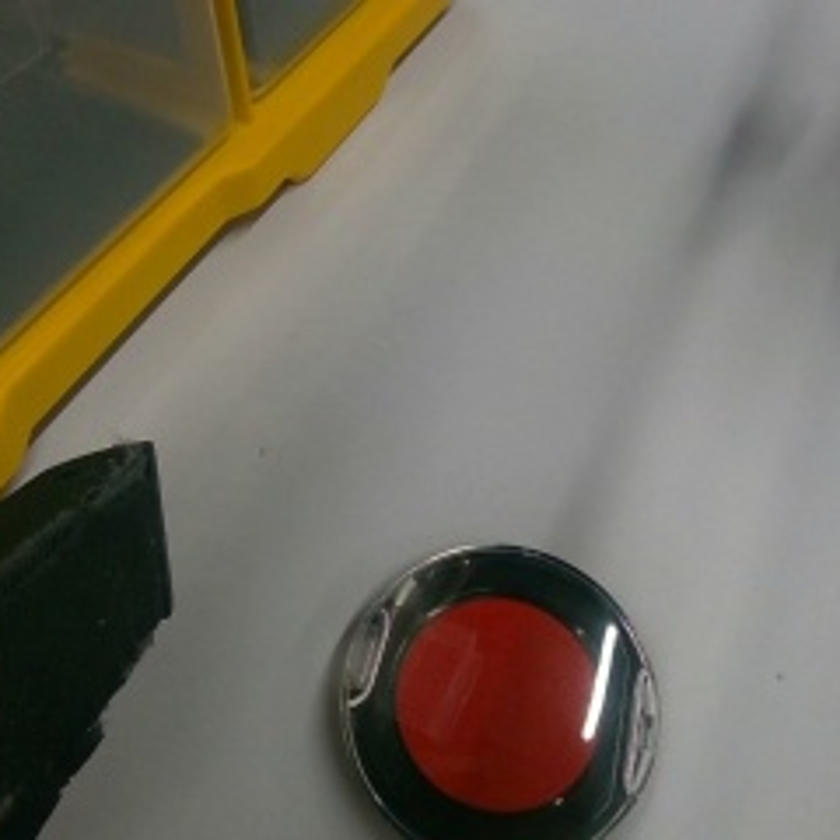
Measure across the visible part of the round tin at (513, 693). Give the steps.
Physical span ≈ 6.4 cm
Edges: (341, 693), (656, 693)
Apparent span = 656 - 341 = 315 px
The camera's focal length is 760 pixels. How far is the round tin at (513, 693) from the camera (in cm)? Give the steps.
Distance = focal length × physical span / apparent span = 760 × 6.4 / 315 = 15.4 cm
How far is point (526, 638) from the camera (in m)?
0.157
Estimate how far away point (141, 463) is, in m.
0.082
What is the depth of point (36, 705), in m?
0.064
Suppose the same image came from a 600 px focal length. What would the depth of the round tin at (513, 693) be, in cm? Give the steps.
Distance = focal length × physical span / apparent span = 600 × 6.4 / 315 = 12.2 cm
